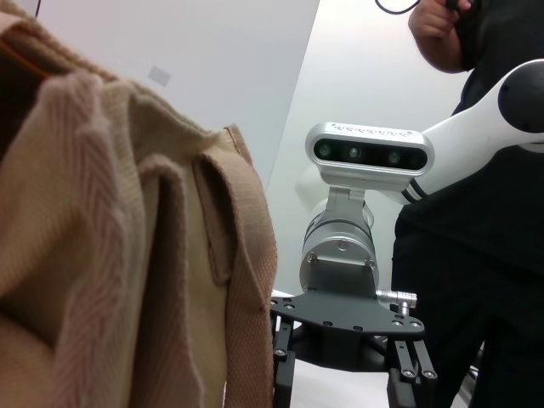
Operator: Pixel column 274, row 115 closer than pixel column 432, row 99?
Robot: yes
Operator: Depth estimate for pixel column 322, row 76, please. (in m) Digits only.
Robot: 1.21
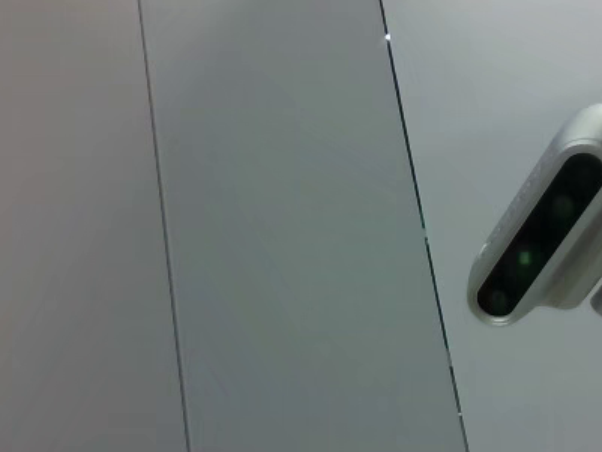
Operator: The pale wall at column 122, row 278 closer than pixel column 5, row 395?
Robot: no
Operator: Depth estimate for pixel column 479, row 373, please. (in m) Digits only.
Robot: 0.86
